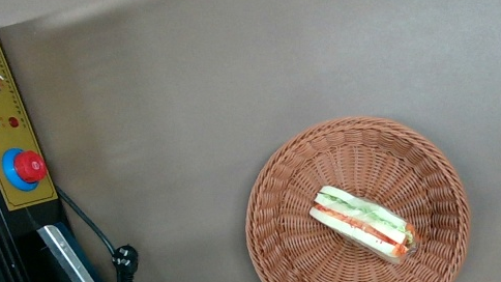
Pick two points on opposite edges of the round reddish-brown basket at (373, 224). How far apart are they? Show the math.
Actual size ≈ 29.3 cm
Edges: (246, 224), (469, 224)
Size in pixels = 469 − 246 = 223 px
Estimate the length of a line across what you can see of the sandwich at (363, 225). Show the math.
Actual size ≈ 5.2 cm
Edges: (355, 241), (376, 204)
Size in pixels = √((376 − 355)² + (241 − 204)²) = 43 px
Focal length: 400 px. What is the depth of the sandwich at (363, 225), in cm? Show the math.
Depth = focal length × actual size ÷ size in pixels = 400 × 5.2 ÷ 43 = 48.4 cm
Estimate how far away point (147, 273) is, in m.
0.62
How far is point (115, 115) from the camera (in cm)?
58.1
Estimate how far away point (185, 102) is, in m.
0.57
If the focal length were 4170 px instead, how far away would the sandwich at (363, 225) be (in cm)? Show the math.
Depth = focal length × actual size ÷ size in pixels = 4170 × 5.2 ÷ 43 = 504.3 cm
